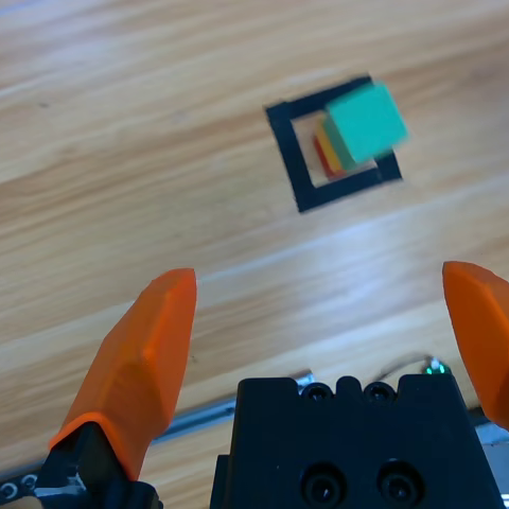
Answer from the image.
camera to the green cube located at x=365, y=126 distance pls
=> Its depth is about 295 mm.
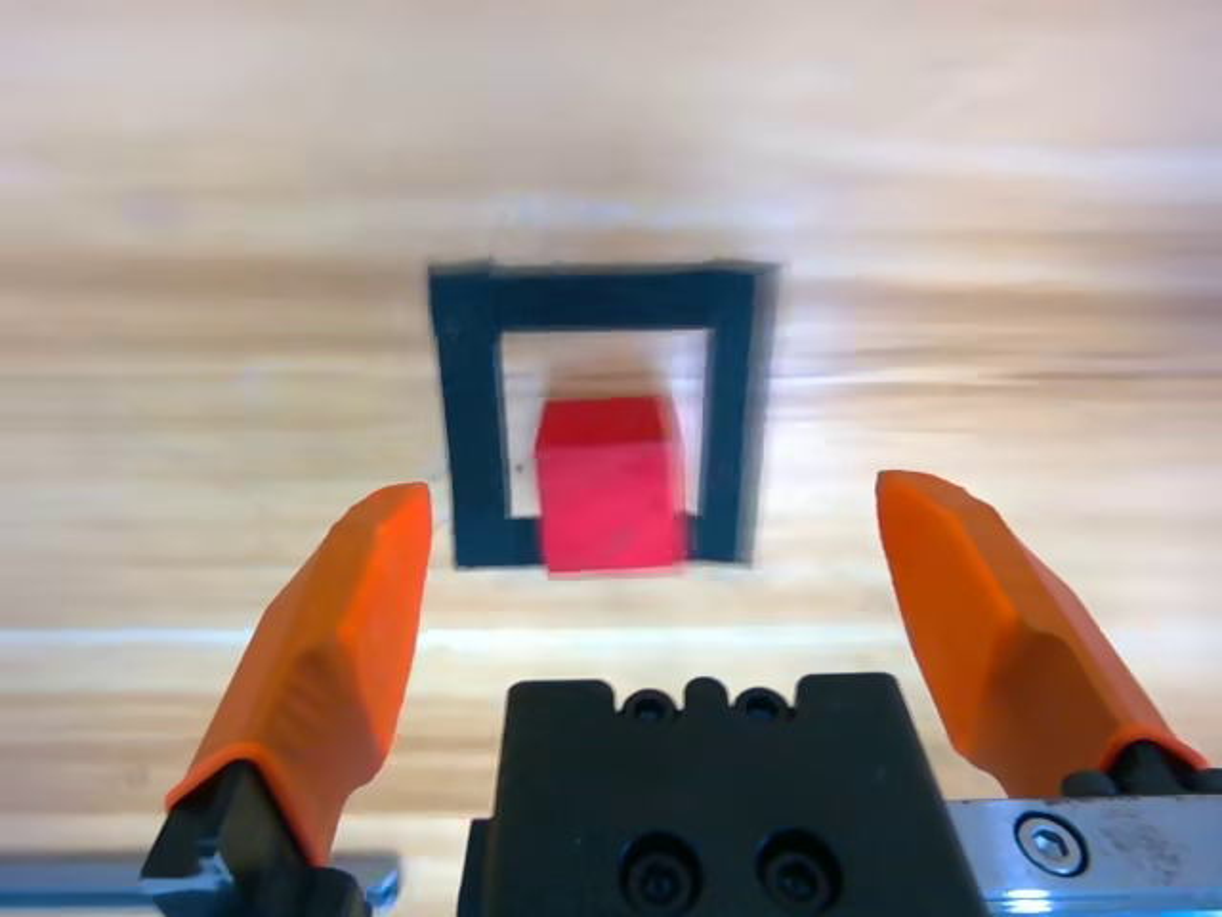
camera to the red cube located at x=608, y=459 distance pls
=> Its depth is about 198 mm.
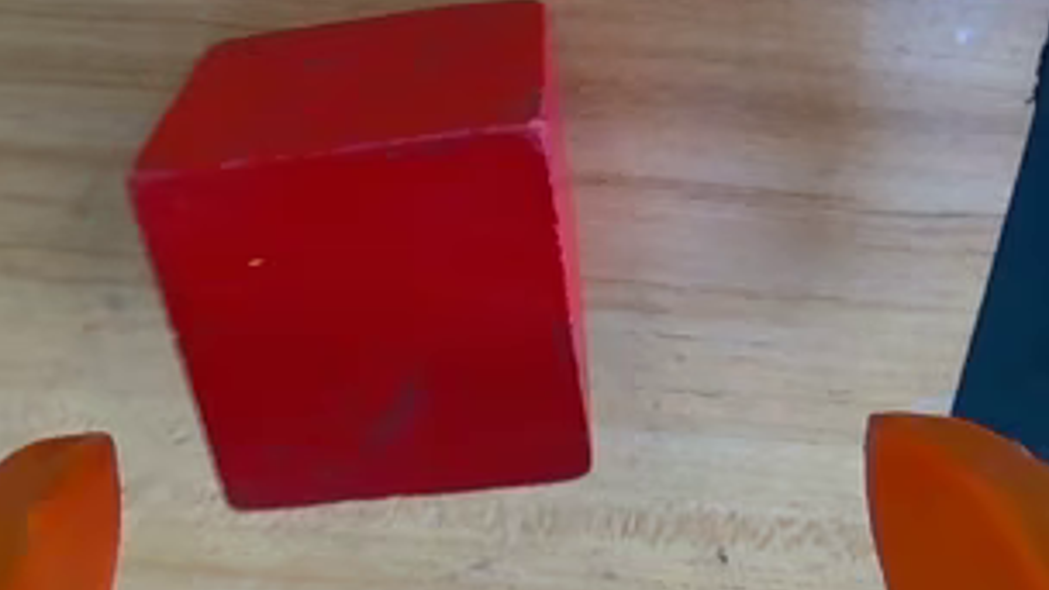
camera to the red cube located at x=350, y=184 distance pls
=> Its depth is about 125 mm.
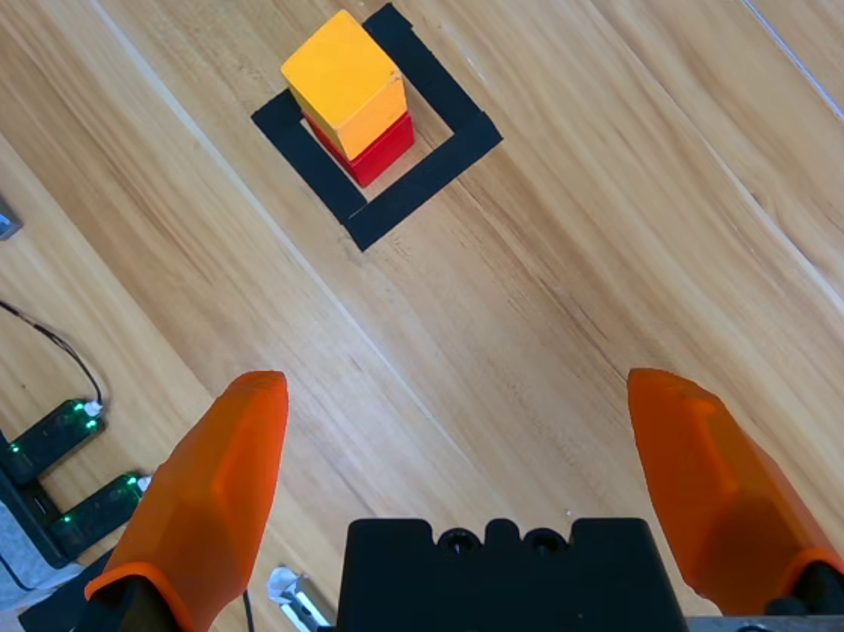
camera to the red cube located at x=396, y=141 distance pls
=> Its depth is about 312 mm.
